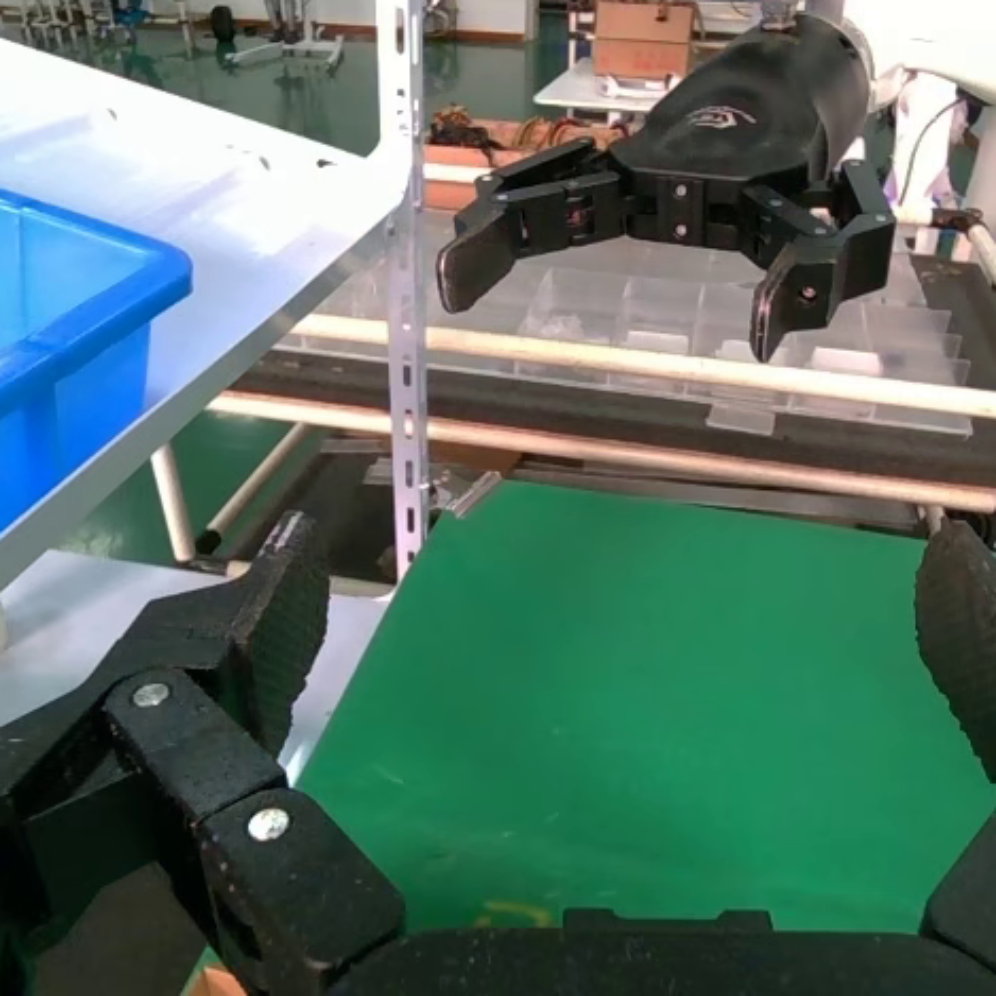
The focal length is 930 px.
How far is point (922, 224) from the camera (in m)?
1.476
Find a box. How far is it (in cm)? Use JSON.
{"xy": [640, 28], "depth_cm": 326.5}
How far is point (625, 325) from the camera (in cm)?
108.2
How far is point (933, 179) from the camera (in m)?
1.476
